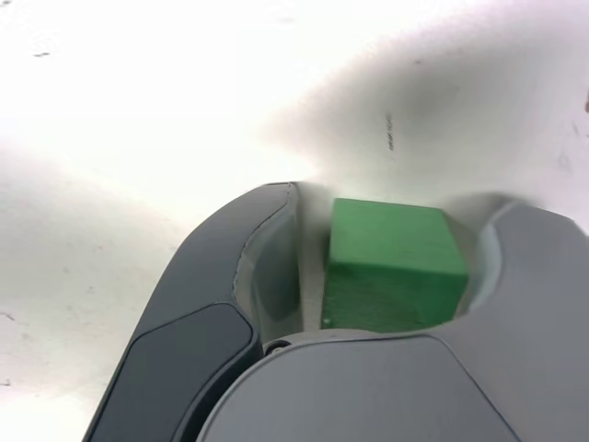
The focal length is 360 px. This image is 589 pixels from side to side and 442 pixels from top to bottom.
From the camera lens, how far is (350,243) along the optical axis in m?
0.115

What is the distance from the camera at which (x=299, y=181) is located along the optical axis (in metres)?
0.137

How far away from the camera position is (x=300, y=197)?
5.52 inches

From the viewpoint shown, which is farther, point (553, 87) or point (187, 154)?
point (187, 154)

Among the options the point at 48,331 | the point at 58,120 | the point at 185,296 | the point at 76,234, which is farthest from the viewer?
the point at 48,331

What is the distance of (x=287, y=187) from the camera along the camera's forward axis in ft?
0.409

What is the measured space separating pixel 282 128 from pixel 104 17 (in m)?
0.067

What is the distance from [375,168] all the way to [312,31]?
0.050m

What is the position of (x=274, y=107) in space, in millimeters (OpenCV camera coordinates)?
(-6, -39, 123)

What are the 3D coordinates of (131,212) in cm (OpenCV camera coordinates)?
(-6.9, -0.4, 15.5)

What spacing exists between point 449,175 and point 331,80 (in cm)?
5.3

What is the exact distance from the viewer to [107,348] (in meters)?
0.209

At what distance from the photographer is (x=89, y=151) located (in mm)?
142

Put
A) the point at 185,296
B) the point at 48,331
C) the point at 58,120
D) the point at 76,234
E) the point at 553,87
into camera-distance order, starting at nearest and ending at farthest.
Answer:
1. the point at 185,296
2. the point at 553,87
3. the point at 58,120
4. the point at 76,234
5. the point at 48,331

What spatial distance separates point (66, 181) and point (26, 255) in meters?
0.057

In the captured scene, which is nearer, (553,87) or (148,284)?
(553,87)

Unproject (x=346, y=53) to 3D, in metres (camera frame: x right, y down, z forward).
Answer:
(0.017, -0.052, 0.112)

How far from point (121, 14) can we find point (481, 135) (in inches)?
4.89

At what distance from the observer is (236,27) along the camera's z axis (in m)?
0.112

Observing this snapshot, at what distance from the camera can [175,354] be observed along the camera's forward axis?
0.067 meters

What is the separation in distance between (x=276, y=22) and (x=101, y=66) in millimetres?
63

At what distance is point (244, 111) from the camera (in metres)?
0.125
